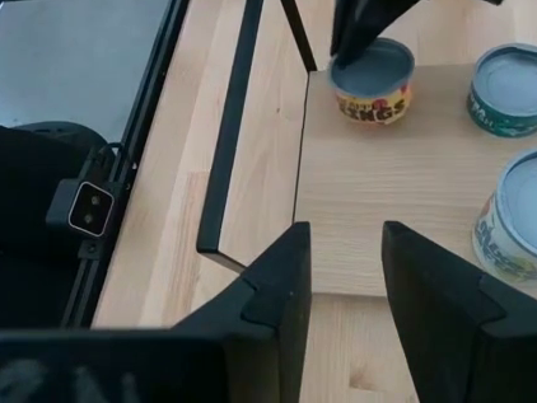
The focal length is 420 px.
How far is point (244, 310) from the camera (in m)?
0.061
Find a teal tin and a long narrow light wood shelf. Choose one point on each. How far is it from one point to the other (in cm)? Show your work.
Teal tin: pixel (517, 88), depth ≈ 30.7 cm
Long narrow light wood shelf: pixel (415, 214), depth ≈ 30.8 cm
Difference across the image ≈ 12.1 cm
Depth difference = 30.8 - 30.7 = 0.1 cm
Straight-line distance = √(difference across the image² + depth difference²) = √(12.1² + 0.1²) = 12.1 cm
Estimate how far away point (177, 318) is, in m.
0.355
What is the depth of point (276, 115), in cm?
42.8
